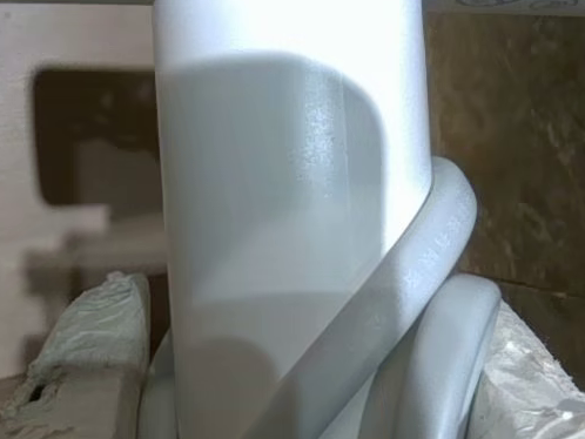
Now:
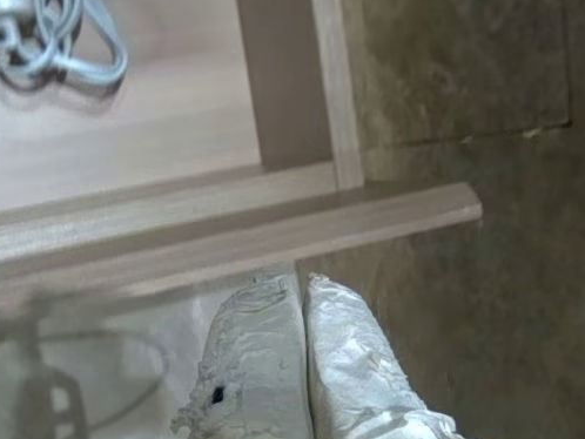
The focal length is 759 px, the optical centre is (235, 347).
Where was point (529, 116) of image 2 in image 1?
out of view
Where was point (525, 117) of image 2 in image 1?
out of view
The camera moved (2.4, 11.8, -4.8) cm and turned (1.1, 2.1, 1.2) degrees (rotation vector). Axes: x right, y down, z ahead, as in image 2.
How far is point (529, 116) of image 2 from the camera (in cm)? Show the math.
In image 1: out of view, so can't triangulate
Depth by eye ≈ 46.7 cm
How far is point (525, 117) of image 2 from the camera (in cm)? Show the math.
In image 1: out of view, so can't triangulate
Depth by eye ≈ 47.0 cm
